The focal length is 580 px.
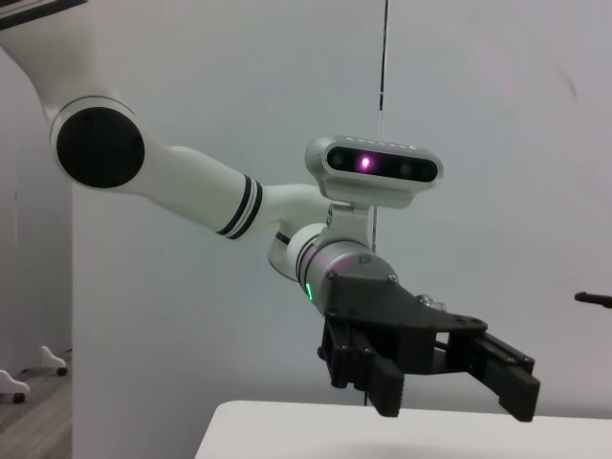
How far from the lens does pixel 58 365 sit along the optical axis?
3.503m

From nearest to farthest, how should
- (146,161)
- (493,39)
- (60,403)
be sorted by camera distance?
(146,161) → (493,39) → (60,403)

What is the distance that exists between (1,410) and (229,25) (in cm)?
285.7

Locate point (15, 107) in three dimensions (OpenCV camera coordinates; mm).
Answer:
(-1571, -655, 3099)

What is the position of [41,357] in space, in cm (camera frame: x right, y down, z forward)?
(-160.9, 75.1, 347.7)

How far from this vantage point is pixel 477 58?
717mm

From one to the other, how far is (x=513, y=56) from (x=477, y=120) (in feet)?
0.280

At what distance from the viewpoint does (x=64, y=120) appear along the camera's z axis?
385 millimetres

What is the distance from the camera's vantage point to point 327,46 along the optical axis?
0.725m

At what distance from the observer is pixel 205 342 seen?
790 mm

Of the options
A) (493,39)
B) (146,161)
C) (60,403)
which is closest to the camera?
(146,161)

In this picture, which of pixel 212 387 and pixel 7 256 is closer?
pixel 212 387

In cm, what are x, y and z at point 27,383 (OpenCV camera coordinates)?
(-158.7, 85.2, 325.5)

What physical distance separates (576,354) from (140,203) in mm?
608

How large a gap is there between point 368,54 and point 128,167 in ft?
1.365

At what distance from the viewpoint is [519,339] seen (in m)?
0.770

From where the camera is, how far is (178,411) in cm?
80.4

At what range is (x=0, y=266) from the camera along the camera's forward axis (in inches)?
125.45

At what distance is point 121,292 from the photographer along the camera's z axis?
0.782 m

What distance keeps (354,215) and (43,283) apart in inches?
130.49

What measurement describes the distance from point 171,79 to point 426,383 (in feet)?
1.717

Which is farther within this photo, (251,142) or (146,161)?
(251,142)
